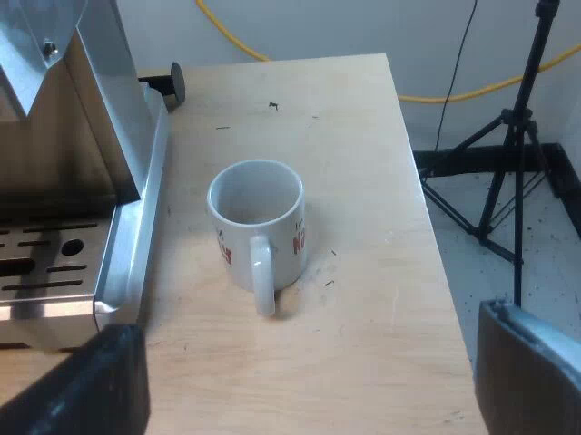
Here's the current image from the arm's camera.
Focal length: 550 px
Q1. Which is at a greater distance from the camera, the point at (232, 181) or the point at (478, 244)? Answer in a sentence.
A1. Of the point at (232, 181) and the point at (478, 244), the one farther from the camera is the point at (478, 244).

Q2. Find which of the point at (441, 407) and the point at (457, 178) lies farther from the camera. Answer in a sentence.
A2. In terms of distance to the camera, between the point at (441, 407) and the point at (457, 178) the larger belongs to the point at (457, 178).

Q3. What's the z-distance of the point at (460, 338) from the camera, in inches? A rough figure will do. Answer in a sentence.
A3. The z-distance from the camera to the point at (460, 338) is 19 inches.

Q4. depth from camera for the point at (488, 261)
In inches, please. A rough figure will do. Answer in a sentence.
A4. Along the camera's viewing axis, the point at (488, 261) is 55 inches out.

